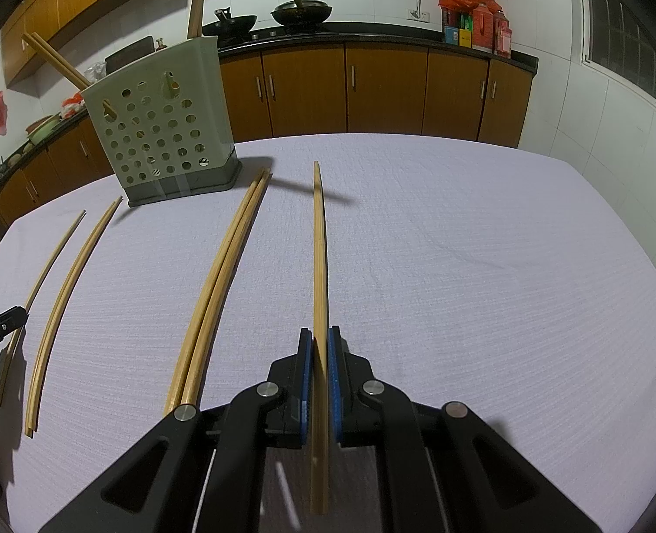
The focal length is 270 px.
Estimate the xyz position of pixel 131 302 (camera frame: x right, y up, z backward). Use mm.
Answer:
(-141, -26, -153)

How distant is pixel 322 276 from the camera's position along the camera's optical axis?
0.161 m

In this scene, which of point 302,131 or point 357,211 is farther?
point 302,131

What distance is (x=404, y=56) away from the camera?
0.973 m

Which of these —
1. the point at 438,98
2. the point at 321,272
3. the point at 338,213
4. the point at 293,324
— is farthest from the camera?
the point at 438,98

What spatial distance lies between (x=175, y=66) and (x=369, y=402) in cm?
24.6

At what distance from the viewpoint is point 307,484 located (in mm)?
87

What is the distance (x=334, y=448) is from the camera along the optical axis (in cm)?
9.9

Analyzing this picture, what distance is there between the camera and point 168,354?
0.129m

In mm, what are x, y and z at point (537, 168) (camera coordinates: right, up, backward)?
(298, 139, -276)

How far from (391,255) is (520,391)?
11.9cm

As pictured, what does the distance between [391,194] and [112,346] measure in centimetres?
24.5

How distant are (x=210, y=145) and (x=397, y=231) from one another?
0.175m

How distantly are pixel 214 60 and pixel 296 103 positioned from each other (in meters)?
1.152

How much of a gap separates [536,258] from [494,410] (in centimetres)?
13.2

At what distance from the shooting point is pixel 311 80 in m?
1.054

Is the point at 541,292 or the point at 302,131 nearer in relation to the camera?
the point at 541,292

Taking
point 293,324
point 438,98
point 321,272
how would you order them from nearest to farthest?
1. point 293,324
2. point 321,272
3. point 438,98

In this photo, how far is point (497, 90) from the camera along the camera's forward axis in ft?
3.501

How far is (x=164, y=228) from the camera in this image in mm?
206

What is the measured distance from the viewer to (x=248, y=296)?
0.512ft

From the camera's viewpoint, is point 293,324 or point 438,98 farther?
point 438,98

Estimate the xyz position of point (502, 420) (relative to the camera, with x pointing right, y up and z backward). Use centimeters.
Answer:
(9.0, -7.8, -9.8)
